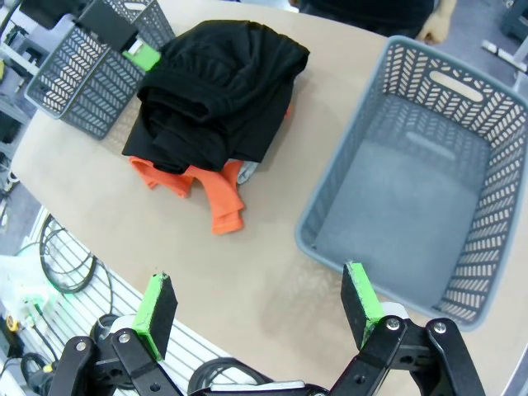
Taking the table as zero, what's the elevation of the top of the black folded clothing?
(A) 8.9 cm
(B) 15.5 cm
B
